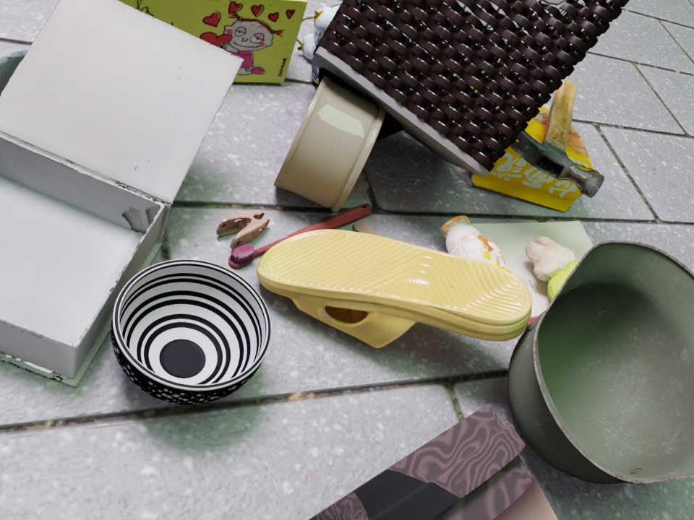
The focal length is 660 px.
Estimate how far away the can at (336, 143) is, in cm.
71.3
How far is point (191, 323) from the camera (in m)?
0.504
